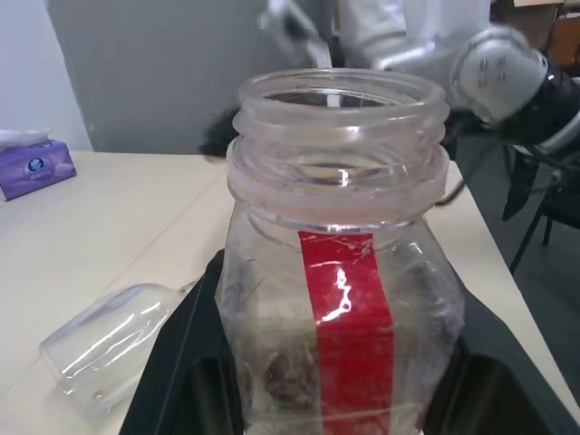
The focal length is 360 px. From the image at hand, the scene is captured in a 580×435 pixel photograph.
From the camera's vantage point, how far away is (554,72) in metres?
0.224

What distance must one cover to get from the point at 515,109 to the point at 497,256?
0.217 meters

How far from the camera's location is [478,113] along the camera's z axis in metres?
0.241

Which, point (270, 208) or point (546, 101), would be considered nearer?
point (270, 208)

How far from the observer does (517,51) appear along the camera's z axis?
0.214 meters

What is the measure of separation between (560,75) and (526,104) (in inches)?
1.05

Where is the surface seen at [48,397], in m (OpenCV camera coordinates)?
(-0.184, 0.138, 0.269)

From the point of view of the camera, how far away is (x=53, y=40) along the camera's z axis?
809 millimetres

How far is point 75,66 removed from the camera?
2.774ft

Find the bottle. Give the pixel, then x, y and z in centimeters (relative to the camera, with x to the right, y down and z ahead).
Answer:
(340, 271), at (0.9, 0.9, 6.2)

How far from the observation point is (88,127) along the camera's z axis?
91.7 centimetres

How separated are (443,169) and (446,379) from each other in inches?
1.54

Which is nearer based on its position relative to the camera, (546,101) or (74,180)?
(546,101)

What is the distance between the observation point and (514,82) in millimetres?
222

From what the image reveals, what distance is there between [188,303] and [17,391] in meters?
0.307

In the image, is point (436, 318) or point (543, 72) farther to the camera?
point (543, 72)

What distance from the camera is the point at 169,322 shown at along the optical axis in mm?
67

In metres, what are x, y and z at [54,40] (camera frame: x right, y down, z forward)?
(-0.541, -0.414, 0.813)
